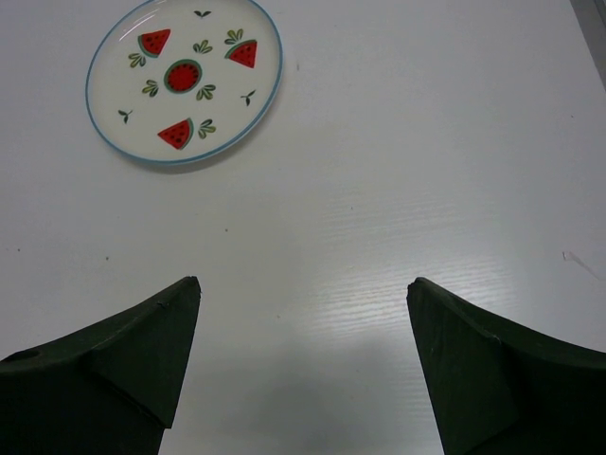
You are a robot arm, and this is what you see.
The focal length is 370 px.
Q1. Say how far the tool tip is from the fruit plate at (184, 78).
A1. 33.2 centimetres

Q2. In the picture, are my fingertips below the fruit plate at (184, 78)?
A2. yes

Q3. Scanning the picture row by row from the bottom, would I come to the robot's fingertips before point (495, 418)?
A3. no

